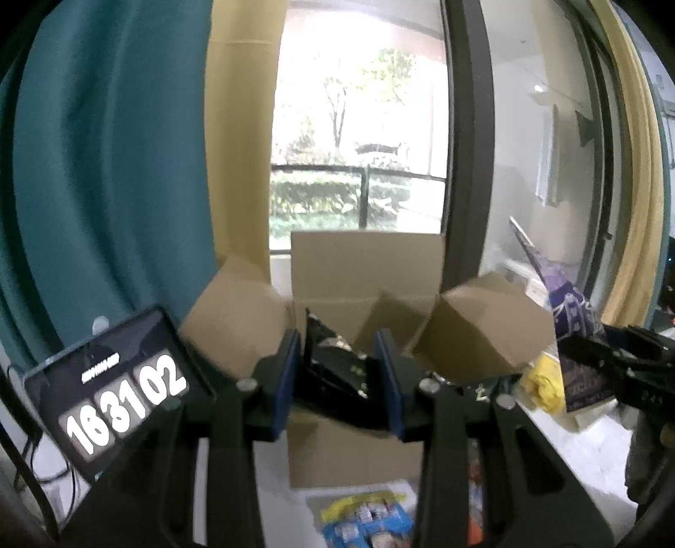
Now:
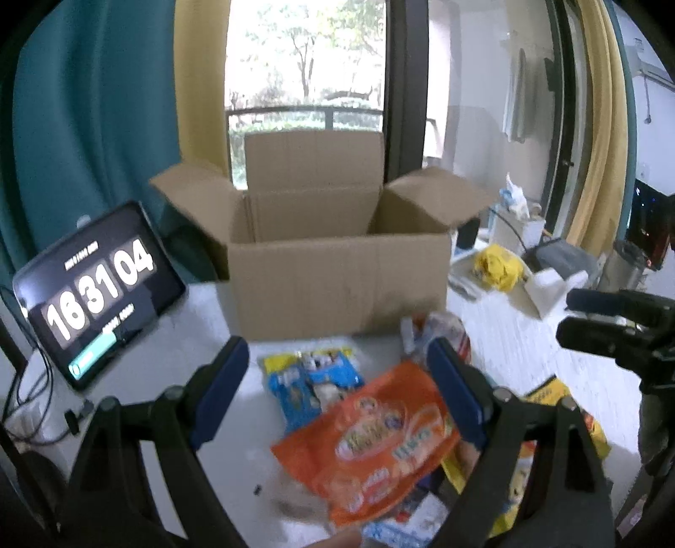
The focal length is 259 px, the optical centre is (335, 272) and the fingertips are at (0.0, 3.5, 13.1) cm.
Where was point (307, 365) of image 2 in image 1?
[363, 517]
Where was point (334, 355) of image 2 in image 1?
[389, 505]
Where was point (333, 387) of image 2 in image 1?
[387, 536]
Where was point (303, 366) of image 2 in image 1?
[360, 519]
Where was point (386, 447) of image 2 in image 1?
out of view
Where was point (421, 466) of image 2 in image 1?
out of view
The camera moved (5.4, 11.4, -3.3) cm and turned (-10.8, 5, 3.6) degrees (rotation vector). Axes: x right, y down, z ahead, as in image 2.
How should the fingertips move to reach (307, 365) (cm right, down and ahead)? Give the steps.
Same point in image 1: (363, 517)
Lens distortion: too large to triangulate
Depth by eye ≈ 24.8 cm
Right of the camera ≈ -2.9 cm
Down from the camera ≈ 9.4 cm
Offset = (right, down, depth) − fingertips = (-2.9, 9.4, 24.8) − (0.0, 3.5, 13.1) = (-2.9, 5.9, 11.7) cm
Would closing now pinch that exact spot? no
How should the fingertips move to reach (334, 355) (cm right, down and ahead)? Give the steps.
Same point in image 1: (389, 505)
Lens distortion: too large to triangulate
Depth by eye ≈ 26.2 cm
Right of the camera ≈ -0.1 cm
Down from the camera ≈ 8.8 cm
Offset = (right, down, depth) − fingertips = (-0.1, 8.8, 26.2) − (0.0, 3.5, 13.1) = (-0.1, 5.3, 13.1) cm
Would closing now pinch that exact spot? no
